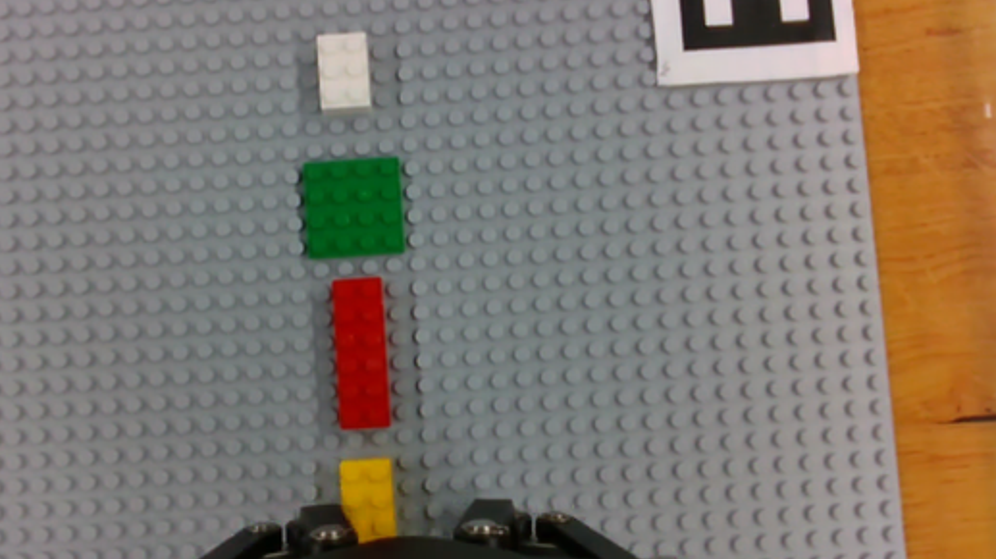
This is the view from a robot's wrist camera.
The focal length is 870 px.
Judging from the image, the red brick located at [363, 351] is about 47 millimetres long.
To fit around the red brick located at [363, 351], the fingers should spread 16 millimetres.
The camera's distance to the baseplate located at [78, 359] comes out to 284 millimetres.
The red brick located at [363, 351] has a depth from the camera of 274 millimetres.
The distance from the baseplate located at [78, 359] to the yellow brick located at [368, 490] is 104 millimetres.
